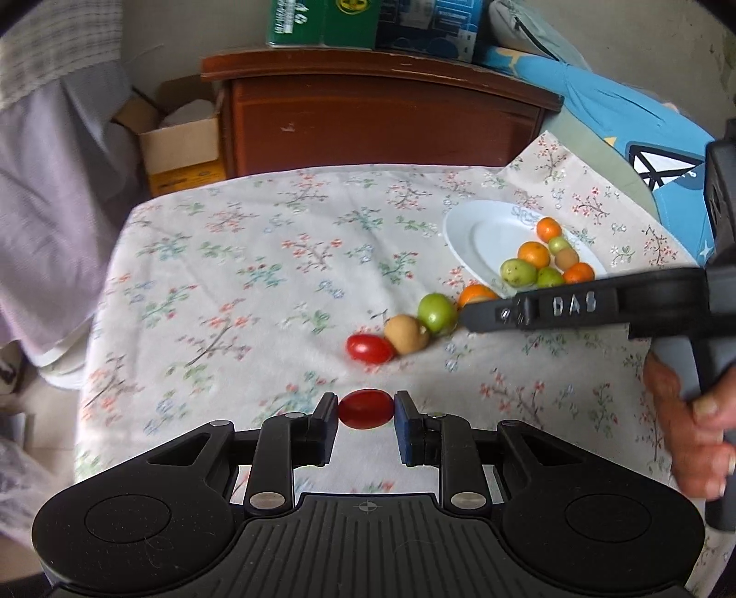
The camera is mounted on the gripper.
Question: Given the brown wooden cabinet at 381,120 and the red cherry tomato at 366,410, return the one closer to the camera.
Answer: the red cherry tomato

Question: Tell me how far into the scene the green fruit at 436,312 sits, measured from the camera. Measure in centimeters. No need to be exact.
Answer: 24 cm

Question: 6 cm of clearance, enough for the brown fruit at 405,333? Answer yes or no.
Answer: yes

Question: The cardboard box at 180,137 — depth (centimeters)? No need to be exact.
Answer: 40 cm

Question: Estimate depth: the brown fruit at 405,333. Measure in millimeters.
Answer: 227 mm

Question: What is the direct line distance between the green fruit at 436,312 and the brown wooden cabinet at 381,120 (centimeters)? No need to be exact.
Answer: 27 cm

